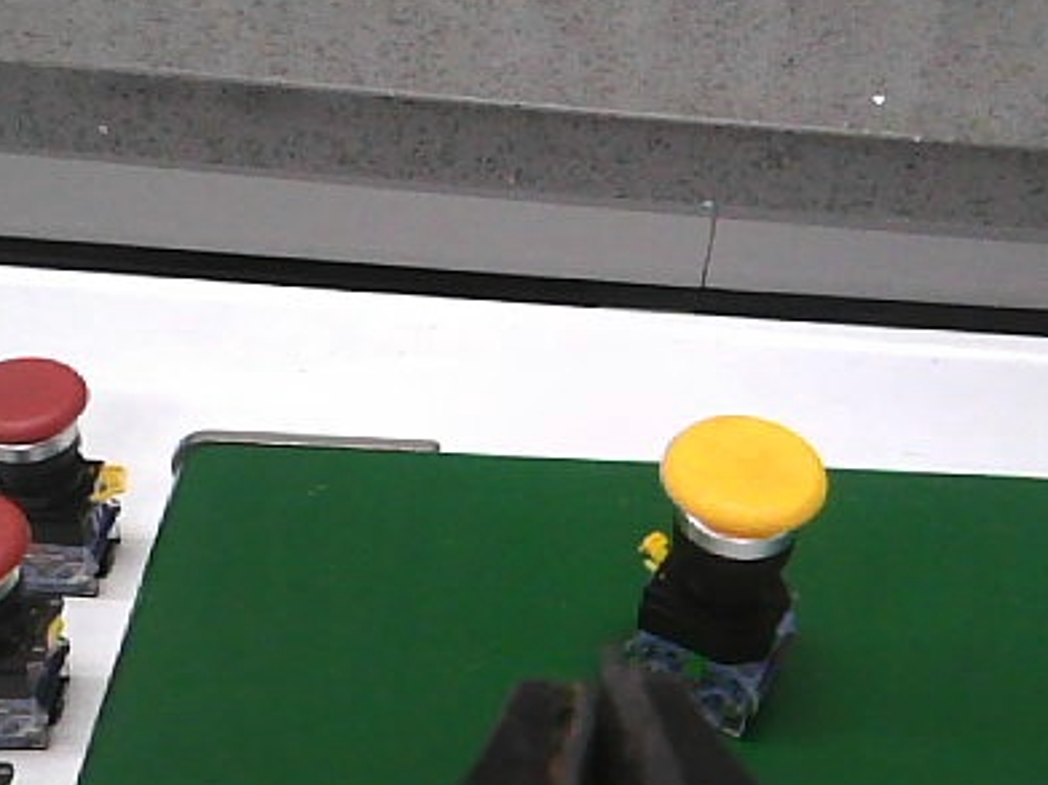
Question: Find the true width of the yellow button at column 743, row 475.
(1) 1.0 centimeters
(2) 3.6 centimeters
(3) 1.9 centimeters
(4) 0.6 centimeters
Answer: 2

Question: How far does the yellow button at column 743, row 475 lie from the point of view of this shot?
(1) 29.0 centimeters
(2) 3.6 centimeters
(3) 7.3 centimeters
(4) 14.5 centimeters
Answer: 1

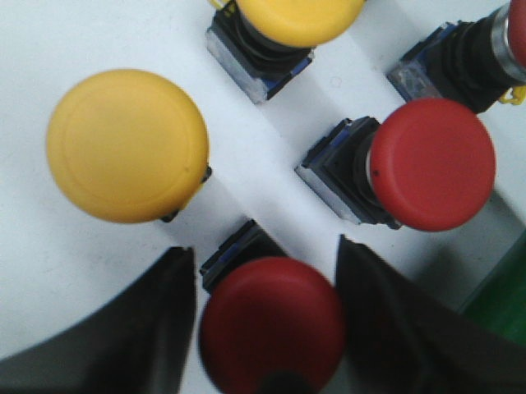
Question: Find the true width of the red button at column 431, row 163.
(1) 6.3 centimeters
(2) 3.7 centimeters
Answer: 2

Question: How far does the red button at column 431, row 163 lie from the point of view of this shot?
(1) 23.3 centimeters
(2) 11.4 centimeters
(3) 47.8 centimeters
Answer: 2

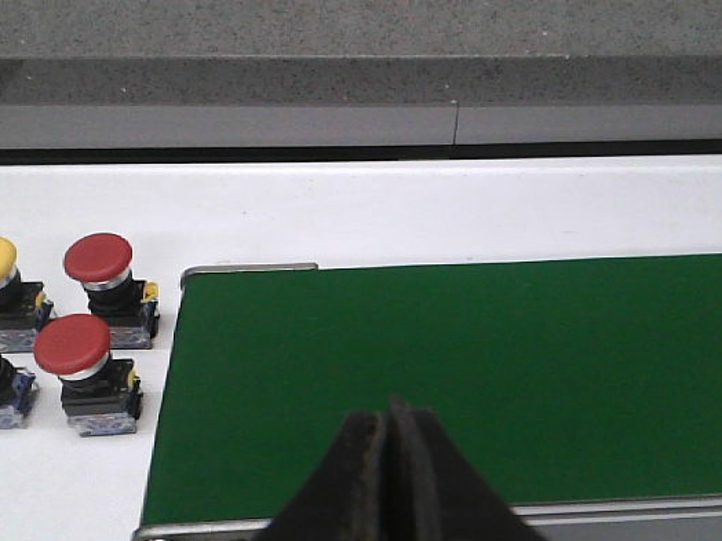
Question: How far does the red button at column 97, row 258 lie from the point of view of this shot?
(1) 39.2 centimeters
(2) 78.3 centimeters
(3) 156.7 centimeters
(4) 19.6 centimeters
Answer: 1

